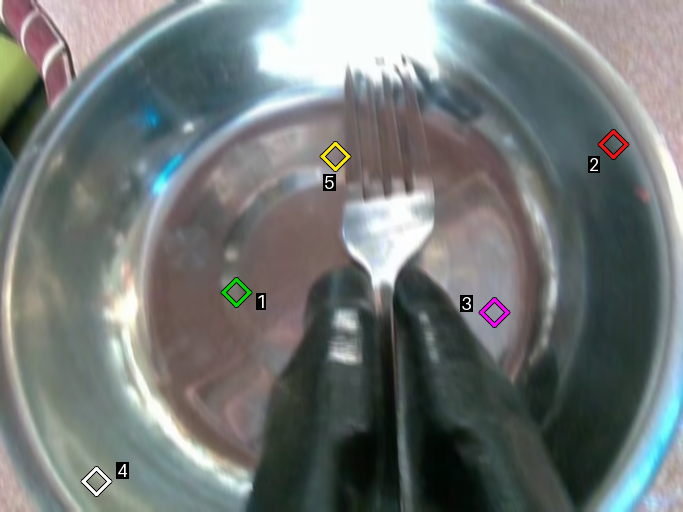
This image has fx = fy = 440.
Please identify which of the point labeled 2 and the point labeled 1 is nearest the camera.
The point labeled 2.
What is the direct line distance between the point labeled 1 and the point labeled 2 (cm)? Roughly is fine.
11 centimetres.
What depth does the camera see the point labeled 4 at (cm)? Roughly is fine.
10 centimetres.
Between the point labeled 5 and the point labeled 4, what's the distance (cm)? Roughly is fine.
10 centimetres.
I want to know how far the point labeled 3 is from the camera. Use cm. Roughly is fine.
11 centimetres.
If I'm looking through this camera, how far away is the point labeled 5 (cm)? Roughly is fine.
13 centimetres.
